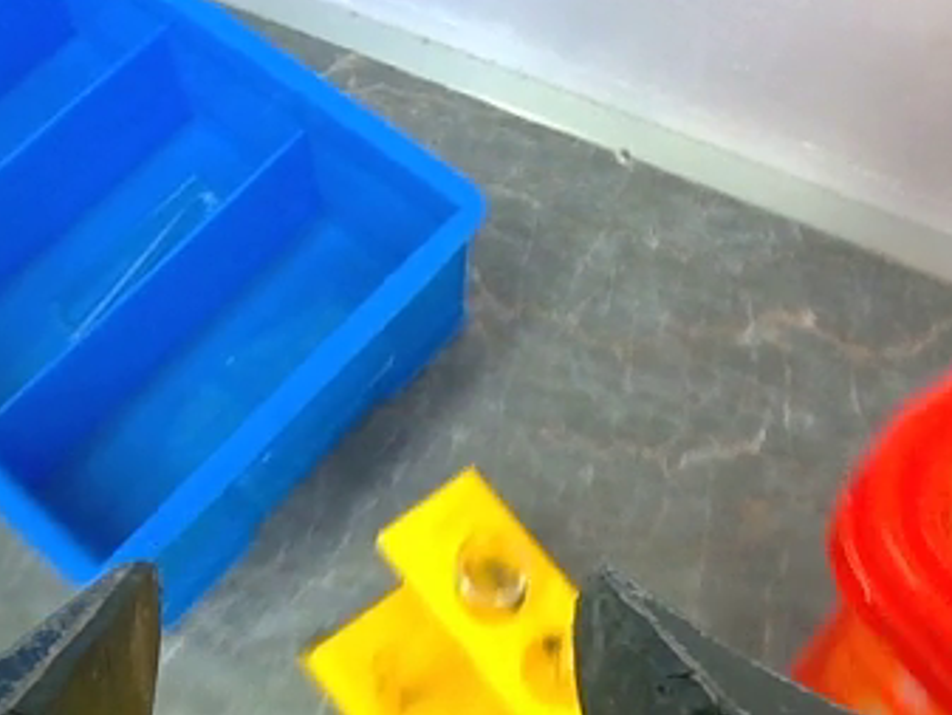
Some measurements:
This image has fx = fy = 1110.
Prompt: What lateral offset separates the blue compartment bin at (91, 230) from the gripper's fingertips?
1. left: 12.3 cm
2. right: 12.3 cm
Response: 1.

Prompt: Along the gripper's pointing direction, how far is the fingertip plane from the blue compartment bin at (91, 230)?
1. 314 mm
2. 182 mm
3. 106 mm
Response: 1.

